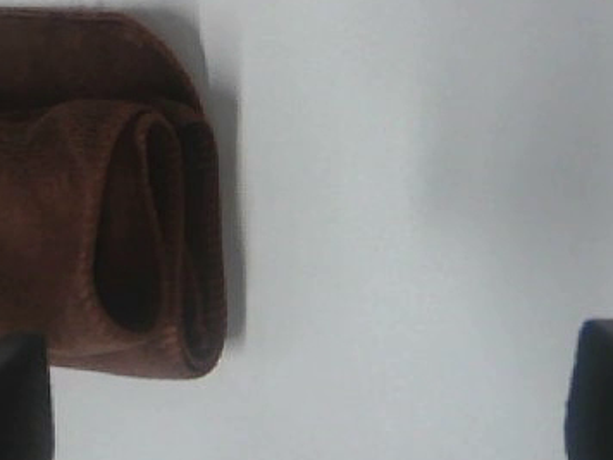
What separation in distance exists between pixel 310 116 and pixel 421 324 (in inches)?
2.44

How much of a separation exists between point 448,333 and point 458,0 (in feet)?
0.277

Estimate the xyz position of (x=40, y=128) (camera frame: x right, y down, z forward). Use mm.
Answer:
(-67, -26, 216)

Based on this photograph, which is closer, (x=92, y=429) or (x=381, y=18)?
(x=381, y=18)

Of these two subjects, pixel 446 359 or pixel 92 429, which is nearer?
pixel 446 359

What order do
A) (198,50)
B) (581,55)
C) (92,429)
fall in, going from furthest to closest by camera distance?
(92,429), (198,50), (581,55)

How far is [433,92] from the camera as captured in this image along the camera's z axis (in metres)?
0.214

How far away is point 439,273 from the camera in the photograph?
8.76 inches

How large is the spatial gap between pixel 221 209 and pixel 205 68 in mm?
40

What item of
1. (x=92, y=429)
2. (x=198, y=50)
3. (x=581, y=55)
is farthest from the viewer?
(x=92, y=429)

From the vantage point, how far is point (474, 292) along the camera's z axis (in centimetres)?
22.0

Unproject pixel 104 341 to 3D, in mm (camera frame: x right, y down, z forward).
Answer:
(-50, 27, 215)

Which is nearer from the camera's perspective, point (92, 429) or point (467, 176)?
point (467, 176)

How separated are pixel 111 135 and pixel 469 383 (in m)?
0.110

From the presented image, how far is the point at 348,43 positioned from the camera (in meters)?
0.219

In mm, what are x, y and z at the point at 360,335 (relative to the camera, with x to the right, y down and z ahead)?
(15, 28, 234)

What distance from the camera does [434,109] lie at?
0.704ft

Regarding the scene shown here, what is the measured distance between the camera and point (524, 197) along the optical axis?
0.211 metres

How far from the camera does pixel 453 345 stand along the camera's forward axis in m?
0.225

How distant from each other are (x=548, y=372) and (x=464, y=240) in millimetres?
38

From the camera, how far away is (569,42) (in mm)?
200

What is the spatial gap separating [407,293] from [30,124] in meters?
0.108

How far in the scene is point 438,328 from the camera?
0.226 m
